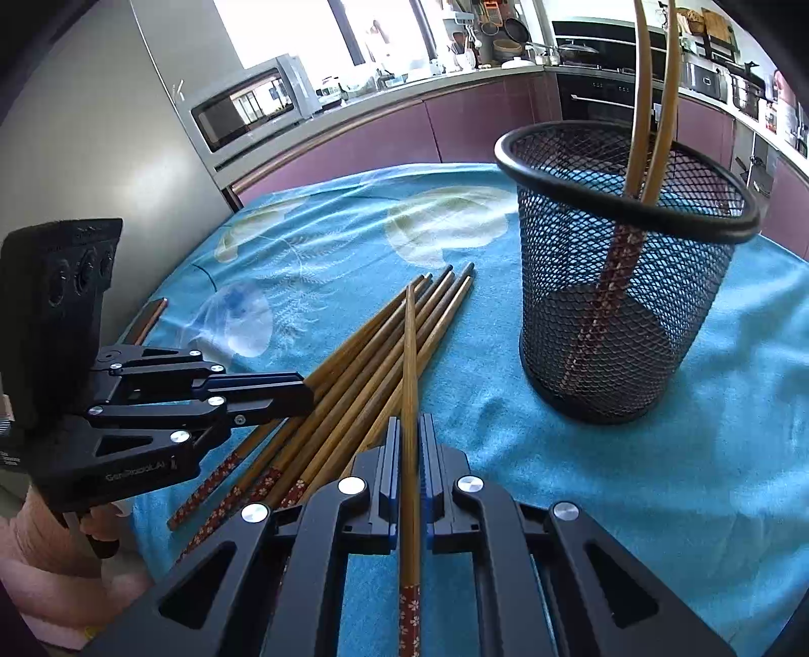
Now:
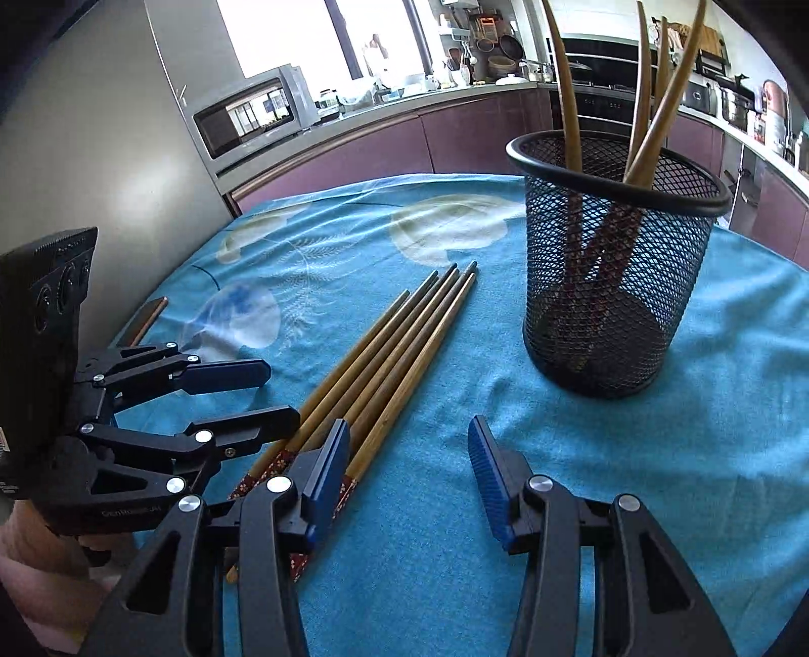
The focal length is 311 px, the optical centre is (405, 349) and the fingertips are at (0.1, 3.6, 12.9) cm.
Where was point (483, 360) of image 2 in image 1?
[475, 377]
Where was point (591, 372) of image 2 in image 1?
[587, 396]
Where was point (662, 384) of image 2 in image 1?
[666, 409]
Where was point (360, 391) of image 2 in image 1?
[345, 411]
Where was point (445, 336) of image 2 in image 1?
[437, 349]
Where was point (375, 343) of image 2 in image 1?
[363, 355]
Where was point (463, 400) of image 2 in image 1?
[451, 422]
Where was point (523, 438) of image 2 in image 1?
[511, 468]
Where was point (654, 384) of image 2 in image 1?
[657, 408]
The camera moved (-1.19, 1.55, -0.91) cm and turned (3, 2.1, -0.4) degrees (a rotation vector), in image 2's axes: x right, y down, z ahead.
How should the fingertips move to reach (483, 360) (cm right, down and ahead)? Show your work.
Match in image 1: (475, 377)
Lens distortion: small
Without the rotation = (475, 377) rotated by (-3, -2.1, 0.4) degrees = (463, 394)
Disparity in y = 394 - 360 = 34 px
Pixels from centre = 394 - 349 = 45 px
Depth = (focal length * move down - pixels from centre * move ahead) / disparity = (311 * 1.55 - 45 * (-0.91)) / 34 = (482.05 - (-40.95)) / 34 = 523 / 34 = 15.4 cm
Right of the camera = (x - centre x) * depth / focal length = (483 - 405) * 15.4 / 311 = 3.9 cm
Down from the camera = (y - centre y) * depth / focal length = (360 - 349) * 15.4 / 311 = 0.5 cm
From the fingertips = (right, down, depth) - fingertips = (3.9, 0.5, 15.4) - (0.1, 3.6, 12.9) = (3.8, -3.1, 2.5) cm
Would the fingertips close on that exact spot? no
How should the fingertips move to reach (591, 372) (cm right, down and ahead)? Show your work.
Match in image 1: (587, 396)
Lens distortion: too large to triangulate
Estimated depth: about 11.6 cm
Right of the camera: about 8.0 cm
Down from the camera: about 1.0 cm
From the fingertips = (right, down, depth) - fingertips = (8.0, 1.0, 11.6) - (0.1, 3.6, 12.9) = (7.9, -2.6, -1.3) cm
Would the fingertips close on that exact spot? no
